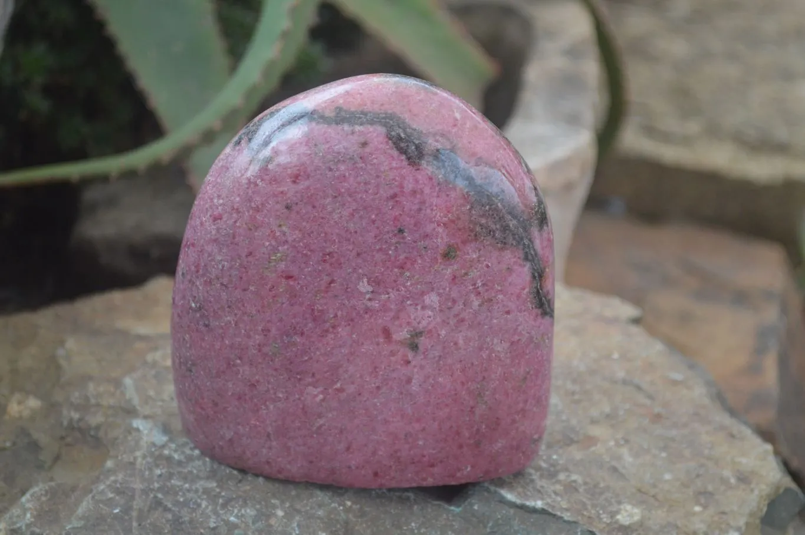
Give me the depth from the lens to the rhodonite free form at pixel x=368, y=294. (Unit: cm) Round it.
Maybe 35 centimeters.

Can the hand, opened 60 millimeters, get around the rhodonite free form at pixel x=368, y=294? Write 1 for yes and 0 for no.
0

